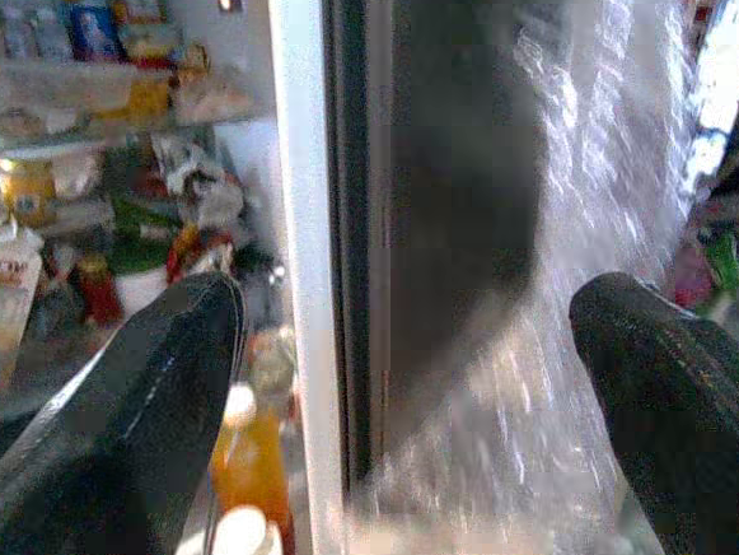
What depth does the camera see the spot at pixel x=602, y=369 at?
=> 89 millimeters
The spot at pixel x=40, y=31 closer than 600 millimeters to the lens?
=> No
I'm wondering how far the spot at pixel x=167, y=531 is from the spot at pixel x=27, y=117.
=> 686 millimeters
The spot at pixel x=27, y=117 closer than the spot at pixel x=167, y=531?
=> No
Work out how far the spot at pixel x=153, y=161 is from the camera's viewpoint.
=> 842 millimeters
How far is the spot at pixel x=649, y=502 from where the picture was taken?
=> 78 millimeters
What depth would a depth sensor at the camera report for the spot at pixel x=253, y=516?
=> 450 millimeters
How far is the spot at pixel x=253, y=516 located from the spot at pixel x=153, y=161?
=> 615 millimeters
